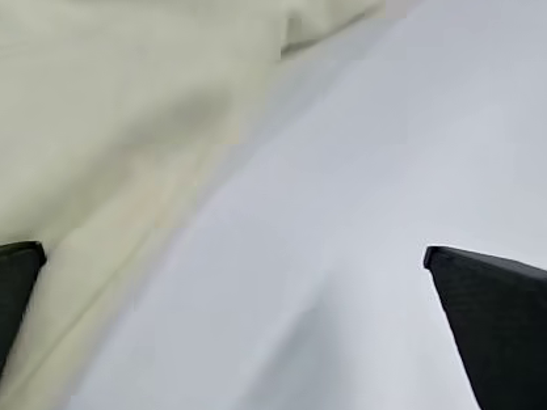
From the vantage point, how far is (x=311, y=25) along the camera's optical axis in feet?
0.55

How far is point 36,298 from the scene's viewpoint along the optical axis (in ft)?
0.28

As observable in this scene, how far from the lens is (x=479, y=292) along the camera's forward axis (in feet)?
0.27

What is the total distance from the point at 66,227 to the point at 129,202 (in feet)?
0.05

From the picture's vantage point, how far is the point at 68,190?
0.09m

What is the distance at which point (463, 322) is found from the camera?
3.43 inches

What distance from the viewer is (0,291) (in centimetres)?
7.2

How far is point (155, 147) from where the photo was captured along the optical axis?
0.11 metres

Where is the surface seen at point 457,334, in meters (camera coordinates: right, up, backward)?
(0.040, -0.028, -0.089)

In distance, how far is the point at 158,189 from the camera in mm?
107

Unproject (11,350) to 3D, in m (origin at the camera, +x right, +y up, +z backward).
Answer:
(-0.056, -0.031, -0.079)

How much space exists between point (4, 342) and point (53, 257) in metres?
0.02

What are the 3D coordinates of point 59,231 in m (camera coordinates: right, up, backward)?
(-0.052, -0.006, -0.092)

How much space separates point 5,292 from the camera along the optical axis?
0.241ft
